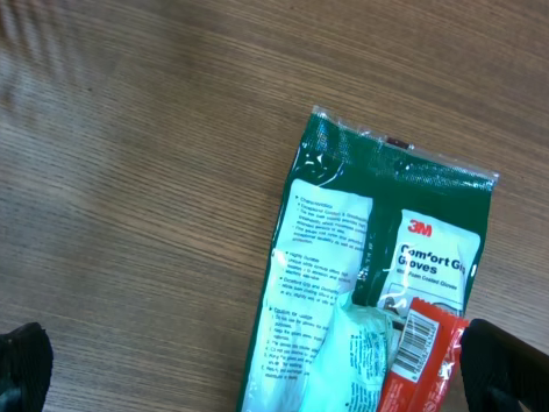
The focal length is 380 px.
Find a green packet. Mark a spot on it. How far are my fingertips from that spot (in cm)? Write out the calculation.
Where the fingertips would meet: pixel (262, 343), depth ~ 9.5 cm
Green packet: pixel (378, 236), depth ~ 22.9 cm
Ahead = object depth - fingertip depth = 22.9 - 9.5 = 13.4 cm
Right of the fingertips ~ 6.9 cm
Down from the fingertips ~ -1.7 cm
Straight-line distance = sqrt(ahead**2 + right**2 + down**2) = sqrt(13.4**2 + 6.9**2 + (-1.7)**2) = 15.2 cm
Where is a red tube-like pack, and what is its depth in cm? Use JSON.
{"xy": [428, 359], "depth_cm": 18.7}
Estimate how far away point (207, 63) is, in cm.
24.1
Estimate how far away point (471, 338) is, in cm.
8.4
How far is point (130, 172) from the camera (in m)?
0.225
